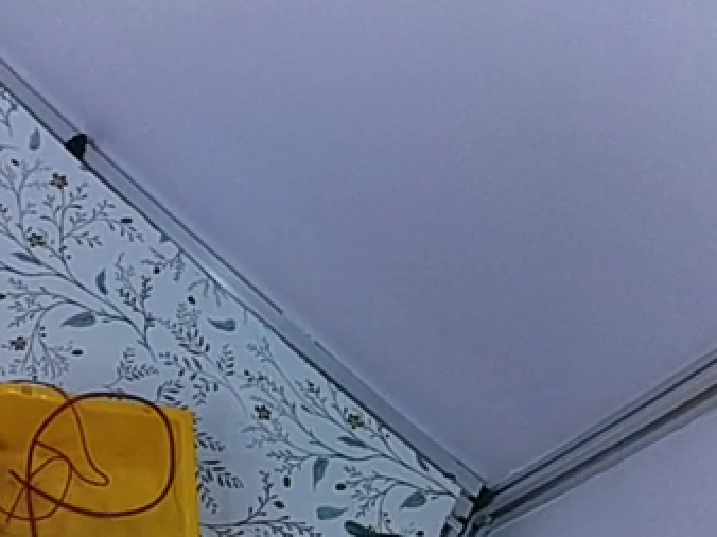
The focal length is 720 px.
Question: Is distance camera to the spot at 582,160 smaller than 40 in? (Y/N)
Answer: Y

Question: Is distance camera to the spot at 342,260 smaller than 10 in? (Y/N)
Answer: N

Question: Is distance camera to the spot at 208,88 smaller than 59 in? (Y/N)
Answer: Y

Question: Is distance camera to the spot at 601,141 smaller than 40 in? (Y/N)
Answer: Y

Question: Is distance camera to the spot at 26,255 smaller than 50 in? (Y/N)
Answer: Y

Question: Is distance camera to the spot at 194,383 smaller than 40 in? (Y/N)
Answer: Y

